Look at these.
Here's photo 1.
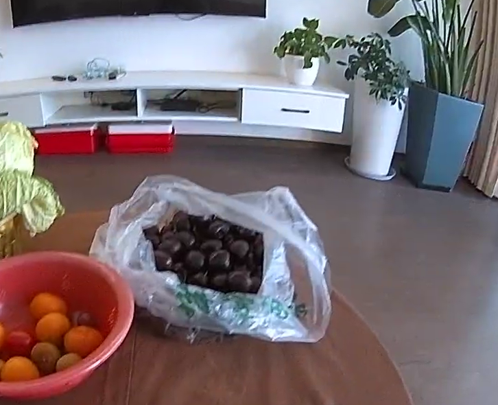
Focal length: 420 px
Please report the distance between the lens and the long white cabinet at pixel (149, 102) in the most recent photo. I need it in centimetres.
220 centimetres

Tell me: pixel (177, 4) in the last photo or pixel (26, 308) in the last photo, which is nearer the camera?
pixel (26, 308) in the last photo

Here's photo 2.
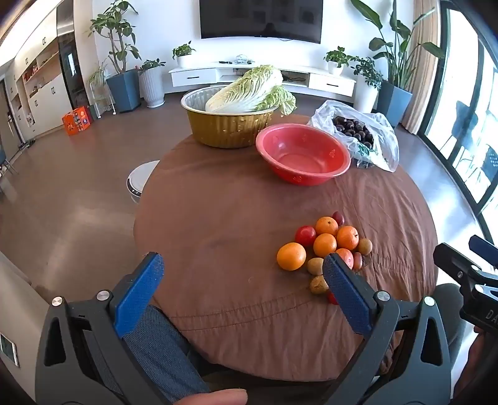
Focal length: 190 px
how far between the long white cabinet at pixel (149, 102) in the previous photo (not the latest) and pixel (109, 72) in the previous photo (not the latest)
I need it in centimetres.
27 centimetres

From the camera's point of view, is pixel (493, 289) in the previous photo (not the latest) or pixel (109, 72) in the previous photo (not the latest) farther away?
pixel (109, 72) in the previous photo (not the latest)

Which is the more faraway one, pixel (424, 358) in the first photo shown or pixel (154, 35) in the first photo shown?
pixel (154, 35) in the first photo shown

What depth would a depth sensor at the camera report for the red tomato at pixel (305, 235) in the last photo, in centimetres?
26 centimetres

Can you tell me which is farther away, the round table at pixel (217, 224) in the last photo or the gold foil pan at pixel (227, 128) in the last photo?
the gold foil pan

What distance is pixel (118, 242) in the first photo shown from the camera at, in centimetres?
43 centimetres

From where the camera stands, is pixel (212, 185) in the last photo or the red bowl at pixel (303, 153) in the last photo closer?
pixel (212, 185) in the last photo

